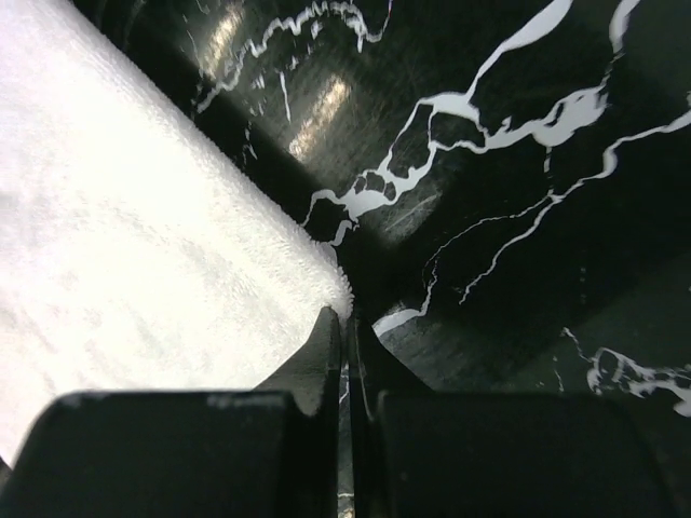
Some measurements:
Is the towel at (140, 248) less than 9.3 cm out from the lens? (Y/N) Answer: N.
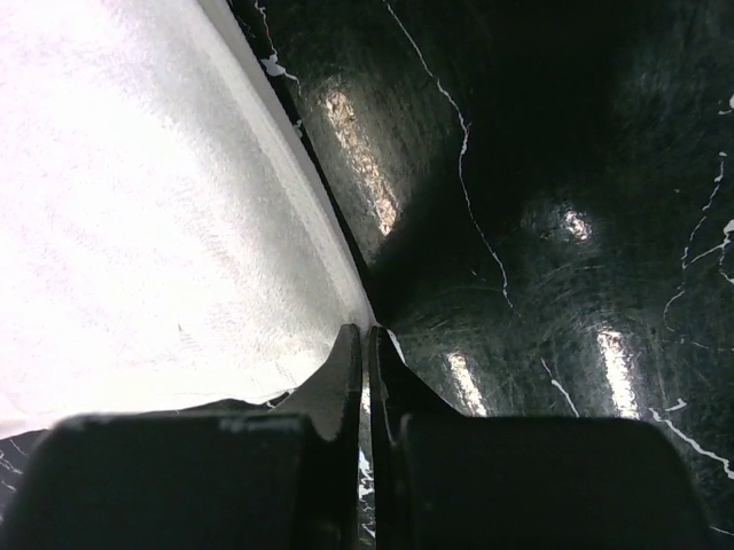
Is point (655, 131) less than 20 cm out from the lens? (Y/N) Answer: Y.
